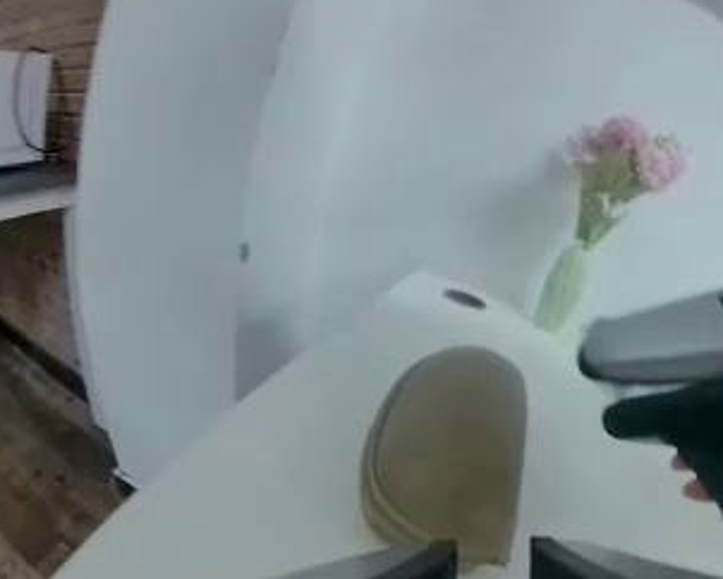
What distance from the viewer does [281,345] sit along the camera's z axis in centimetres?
68.2

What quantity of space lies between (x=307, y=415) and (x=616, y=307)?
0.49 meters

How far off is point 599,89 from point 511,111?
0.13 m

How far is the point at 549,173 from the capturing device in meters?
0.48

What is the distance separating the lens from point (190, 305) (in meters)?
0.57

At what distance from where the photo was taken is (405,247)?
0.60 m

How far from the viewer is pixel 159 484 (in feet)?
0.55

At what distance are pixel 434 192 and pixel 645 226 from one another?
1.068 feet

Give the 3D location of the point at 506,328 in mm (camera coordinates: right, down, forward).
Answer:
(178, 46, 424)

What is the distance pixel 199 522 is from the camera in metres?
0.15

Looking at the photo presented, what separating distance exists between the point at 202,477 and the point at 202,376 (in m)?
0.46

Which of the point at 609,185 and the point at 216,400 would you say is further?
the point at 216,400

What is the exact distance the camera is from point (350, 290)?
656 millimetres

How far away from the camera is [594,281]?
47.8cm

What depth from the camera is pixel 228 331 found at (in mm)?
549

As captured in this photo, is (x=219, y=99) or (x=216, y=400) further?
(x=216, y=400)

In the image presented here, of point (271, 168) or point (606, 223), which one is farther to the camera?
point (271, 168)

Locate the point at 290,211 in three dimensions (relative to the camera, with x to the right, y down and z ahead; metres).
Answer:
(-0.106, -0.115, 0.569)

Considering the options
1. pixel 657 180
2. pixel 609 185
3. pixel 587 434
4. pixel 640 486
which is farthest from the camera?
pixel 609 185

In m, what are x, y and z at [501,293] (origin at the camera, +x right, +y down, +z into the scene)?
(0.217, 0.000, 0.545)

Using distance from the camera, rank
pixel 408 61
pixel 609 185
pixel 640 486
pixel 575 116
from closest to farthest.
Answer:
1. pixel 640 486
2. pixel 609 185
3. pixel 575 116
4. pixel 408 61

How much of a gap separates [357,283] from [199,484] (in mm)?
494

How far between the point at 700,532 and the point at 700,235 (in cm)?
45.5
